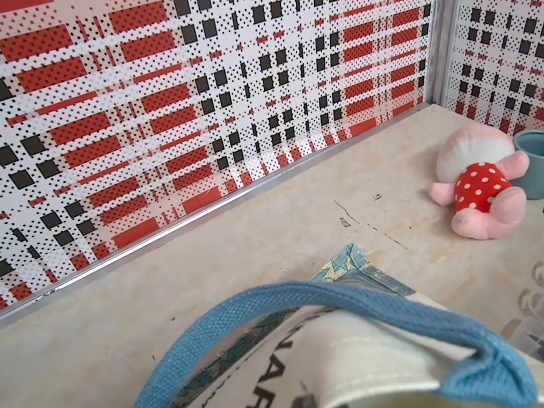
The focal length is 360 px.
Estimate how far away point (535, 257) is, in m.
0.474
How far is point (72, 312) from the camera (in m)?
0.479
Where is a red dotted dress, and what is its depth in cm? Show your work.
Position in the image: (480, 182)
Edges: (461, 209), (496, 167)
Span in the image = √((496 − 461)² + (209 − 167)²) = 55 px
True span ≈ 7.1 cm
Depth = focal length × true span / span in the image = 360 × 7.1 / 55 = 46.5 cm
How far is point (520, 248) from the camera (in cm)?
48.6
